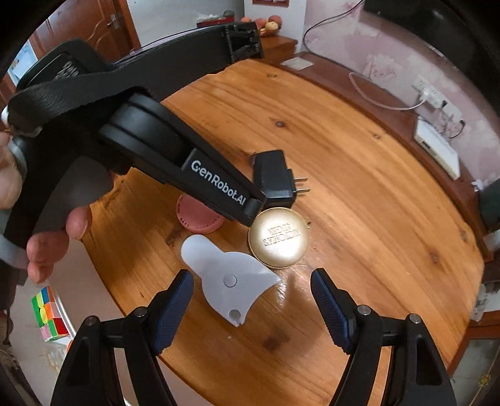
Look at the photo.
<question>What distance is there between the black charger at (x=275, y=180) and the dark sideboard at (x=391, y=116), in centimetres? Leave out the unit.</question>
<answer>92.9</answer>
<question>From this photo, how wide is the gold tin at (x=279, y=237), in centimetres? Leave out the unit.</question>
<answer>5.2</answer>
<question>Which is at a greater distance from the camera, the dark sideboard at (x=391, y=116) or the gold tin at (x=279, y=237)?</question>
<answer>dark sideboard</answer>
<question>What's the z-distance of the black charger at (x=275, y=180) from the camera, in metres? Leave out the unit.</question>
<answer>0.168</answer>
